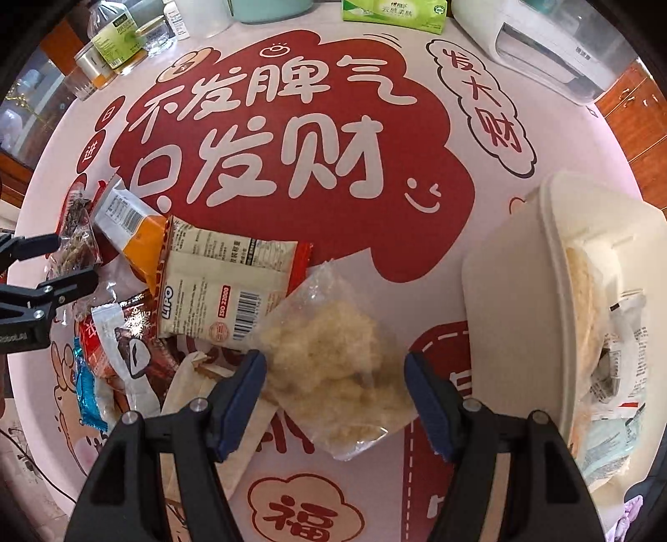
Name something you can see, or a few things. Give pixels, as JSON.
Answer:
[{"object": "clear crumb bag", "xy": [333, 367]}]

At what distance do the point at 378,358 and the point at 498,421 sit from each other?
0.06 m

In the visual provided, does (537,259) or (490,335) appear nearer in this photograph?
(537,259)

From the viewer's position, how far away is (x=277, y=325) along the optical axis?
0.385ft

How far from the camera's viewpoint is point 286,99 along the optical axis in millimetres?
161

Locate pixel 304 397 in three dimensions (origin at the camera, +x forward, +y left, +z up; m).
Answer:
(0.114, 0.014, -0.053)

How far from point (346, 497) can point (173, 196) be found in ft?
0.78

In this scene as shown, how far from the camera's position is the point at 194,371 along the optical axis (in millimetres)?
107

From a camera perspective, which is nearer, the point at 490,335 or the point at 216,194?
the point at 490,335

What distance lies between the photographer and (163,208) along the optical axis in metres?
0.15

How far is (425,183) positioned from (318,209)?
0.236ft

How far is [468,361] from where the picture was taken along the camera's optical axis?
0.14m

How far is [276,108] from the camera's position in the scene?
0.16 meters

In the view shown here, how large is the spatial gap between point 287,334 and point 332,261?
5.0cm

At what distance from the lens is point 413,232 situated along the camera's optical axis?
5.71 inches

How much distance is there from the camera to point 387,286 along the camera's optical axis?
0.14 metres

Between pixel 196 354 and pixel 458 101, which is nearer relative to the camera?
pixel 196 354

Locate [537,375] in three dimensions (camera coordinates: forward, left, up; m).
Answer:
(0.068, -0.075, -0.033)
